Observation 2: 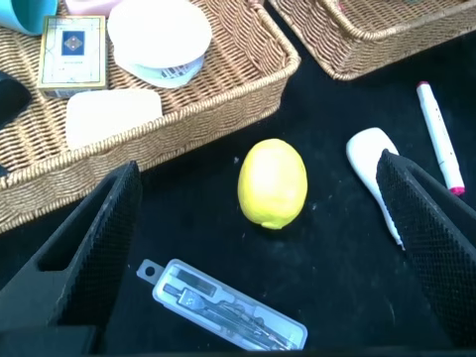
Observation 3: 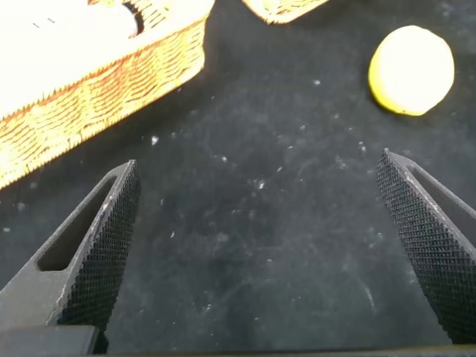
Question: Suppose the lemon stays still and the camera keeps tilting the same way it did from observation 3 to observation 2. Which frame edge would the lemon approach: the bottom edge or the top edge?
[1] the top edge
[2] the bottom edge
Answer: [2]

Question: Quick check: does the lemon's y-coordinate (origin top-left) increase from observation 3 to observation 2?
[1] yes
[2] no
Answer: [1]

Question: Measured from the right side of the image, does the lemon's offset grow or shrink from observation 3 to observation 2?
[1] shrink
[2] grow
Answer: [2]

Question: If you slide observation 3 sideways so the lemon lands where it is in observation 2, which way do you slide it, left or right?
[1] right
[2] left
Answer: [2]

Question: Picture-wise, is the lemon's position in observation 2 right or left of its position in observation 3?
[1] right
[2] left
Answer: [2]

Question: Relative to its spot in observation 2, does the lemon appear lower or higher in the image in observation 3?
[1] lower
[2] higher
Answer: [2]

